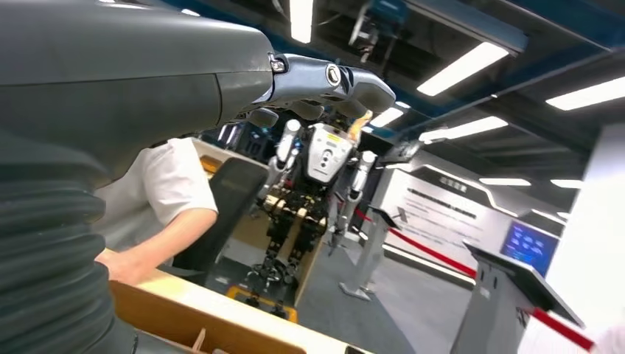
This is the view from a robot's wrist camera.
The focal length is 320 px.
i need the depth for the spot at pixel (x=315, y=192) 1.99 meters
